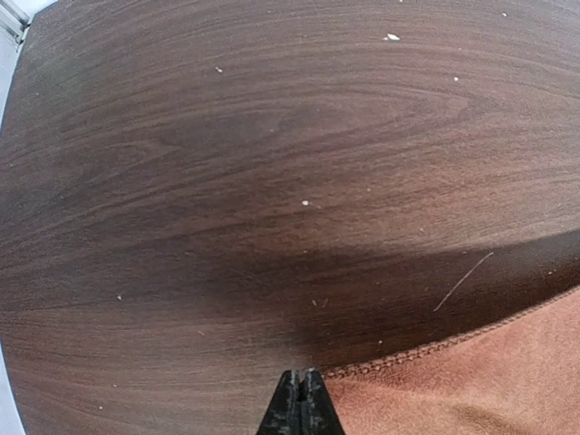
**Question:** From where this photo was taken, how far away is the point at column 74, row 285?
[A] 169 mm
[B] 340 mm
[C] 84 mm
**Answer:** A

**Question:** Let me know the depth of the point at column 273, row 368.
[A] 161 mm
[B] 322 mm
**Answer:** A

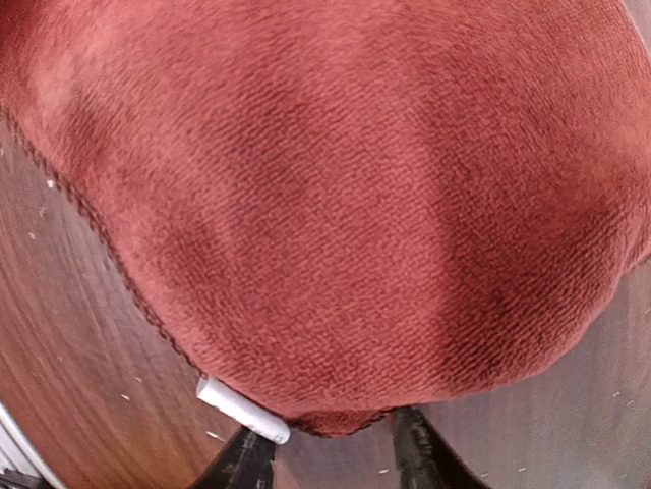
**Question:** From where this photo was taken, how far away is the point at column 294, row 75?
[A] 103 mm
[B] 68 mm
**Answer:** B

**Question:** Let me know the depth of the point at column 271, row 193.
[A] 107 mm
[B] 74 mm
**Answer:** B

